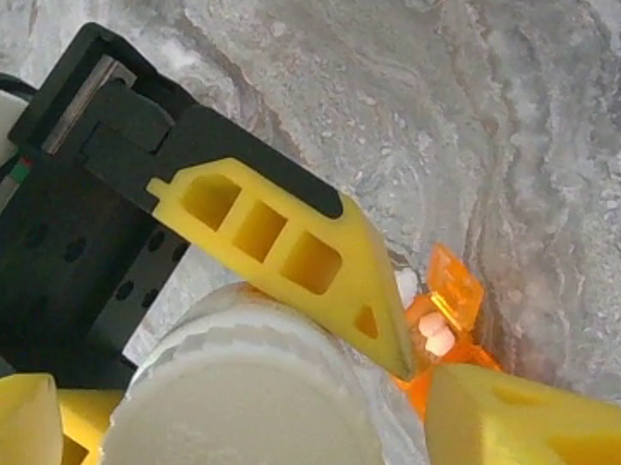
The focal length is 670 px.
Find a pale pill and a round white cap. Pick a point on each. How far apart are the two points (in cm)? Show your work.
Pale pill: at (433, 321), depth ≈ 30.8 cm
Round white cap: at (242, 453), depth ≈ 9.0 cm
Gap across the image ≈ 9.8 cm
Depth gap = 30.8 - 9.0 = 21.8 cm
Straight-line distance = √(gap across the image² + depth gap²) = √(9.8² + 21.8²) = 23.9 cm
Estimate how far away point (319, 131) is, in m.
0.387
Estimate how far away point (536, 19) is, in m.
0.333
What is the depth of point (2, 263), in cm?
14.4
